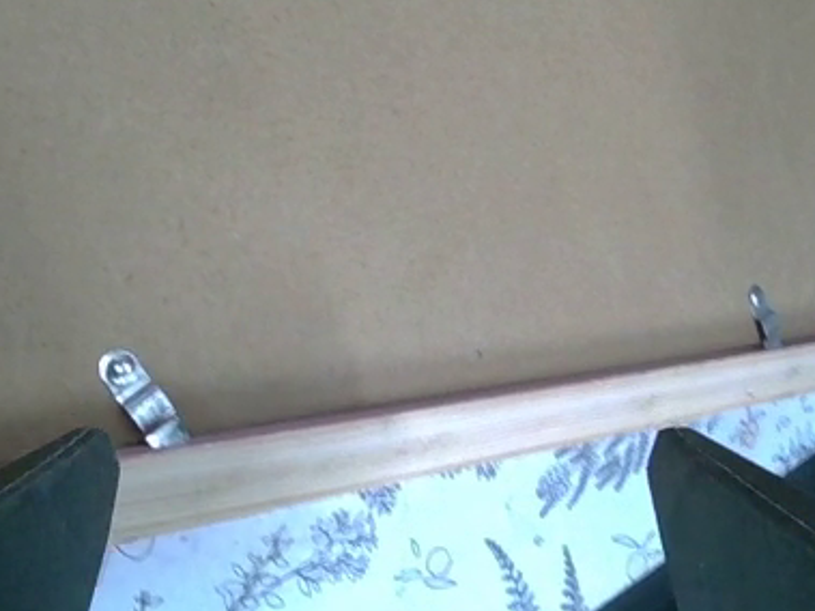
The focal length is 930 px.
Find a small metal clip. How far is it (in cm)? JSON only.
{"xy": [125, 377], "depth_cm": 18.7}
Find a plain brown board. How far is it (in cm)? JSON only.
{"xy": [353, 102], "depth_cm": 21.7}
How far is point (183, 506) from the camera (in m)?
0.192
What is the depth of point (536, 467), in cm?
25.0
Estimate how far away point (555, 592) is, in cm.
25.3
